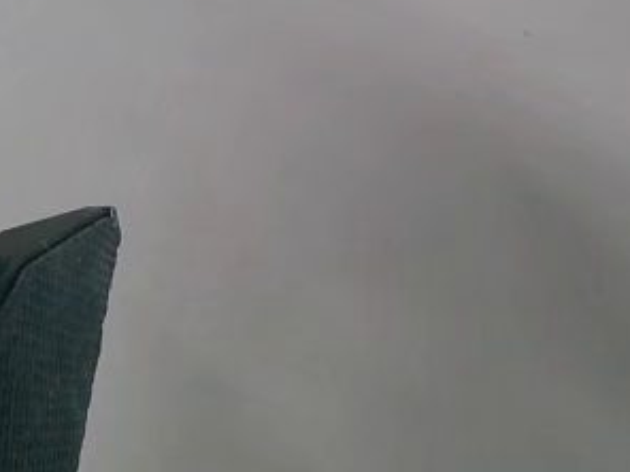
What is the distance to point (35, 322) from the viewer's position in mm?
77

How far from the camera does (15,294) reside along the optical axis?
73 millimetres

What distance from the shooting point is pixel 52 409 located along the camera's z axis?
8.1cm

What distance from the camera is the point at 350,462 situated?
0.543 feet

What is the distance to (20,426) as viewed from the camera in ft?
0.24

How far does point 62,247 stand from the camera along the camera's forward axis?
0.278 ft

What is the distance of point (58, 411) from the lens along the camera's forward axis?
0.08 m
